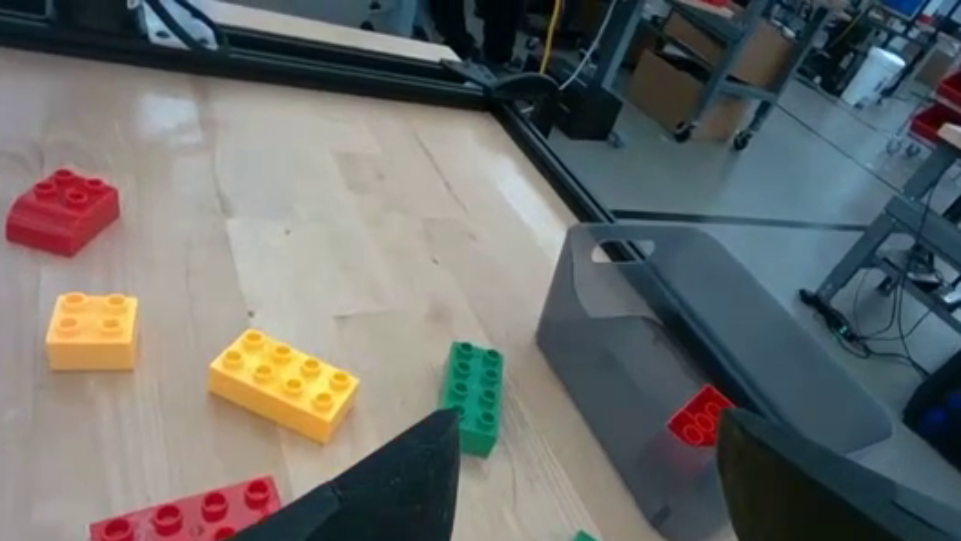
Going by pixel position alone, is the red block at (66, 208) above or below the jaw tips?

Above.

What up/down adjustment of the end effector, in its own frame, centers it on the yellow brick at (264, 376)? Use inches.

Down 2.4 inches.

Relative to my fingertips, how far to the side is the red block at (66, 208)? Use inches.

Left 10.2 inches.

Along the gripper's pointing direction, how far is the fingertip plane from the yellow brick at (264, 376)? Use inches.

6.2 inches.

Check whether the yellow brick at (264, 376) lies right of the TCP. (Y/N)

N.

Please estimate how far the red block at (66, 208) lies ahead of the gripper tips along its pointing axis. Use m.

0.219 meters.

